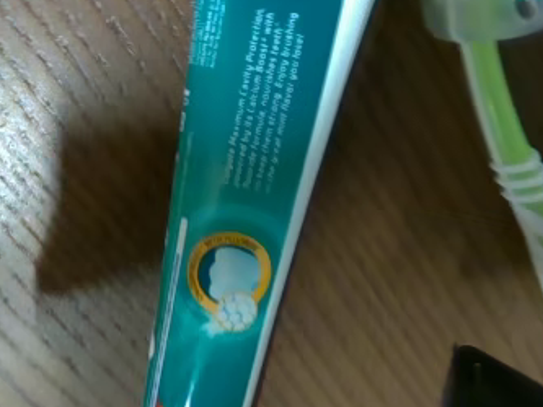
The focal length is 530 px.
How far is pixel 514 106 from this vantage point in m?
0.110

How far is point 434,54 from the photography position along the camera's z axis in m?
0.104

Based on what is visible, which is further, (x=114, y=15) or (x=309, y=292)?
(x=309, y=292)

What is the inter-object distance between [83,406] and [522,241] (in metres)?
0.103

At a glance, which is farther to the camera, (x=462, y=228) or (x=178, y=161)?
(x=462, y=228)

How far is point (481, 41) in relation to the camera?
0.094 m

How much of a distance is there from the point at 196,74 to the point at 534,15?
0.056 meters

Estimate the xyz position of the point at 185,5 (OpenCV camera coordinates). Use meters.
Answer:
(-0.016, -0.036, 0.094)

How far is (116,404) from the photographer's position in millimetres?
119

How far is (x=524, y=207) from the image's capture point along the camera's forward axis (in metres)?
0.108

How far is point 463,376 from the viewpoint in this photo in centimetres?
8.8

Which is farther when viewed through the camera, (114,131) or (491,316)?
(491,316)

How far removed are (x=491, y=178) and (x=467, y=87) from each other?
2.0 cm

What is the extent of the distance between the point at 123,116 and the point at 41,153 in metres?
0.018

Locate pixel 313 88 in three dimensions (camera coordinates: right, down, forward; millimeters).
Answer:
(7, -19, 90)

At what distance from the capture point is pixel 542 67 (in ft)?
0.354

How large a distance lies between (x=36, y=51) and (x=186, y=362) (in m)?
0.064

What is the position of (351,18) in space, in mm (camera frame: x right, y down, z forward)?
(13, -31, 89)

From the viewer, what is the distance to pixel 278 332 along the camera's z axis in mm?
119

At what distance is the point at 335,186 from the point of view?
0.110 m
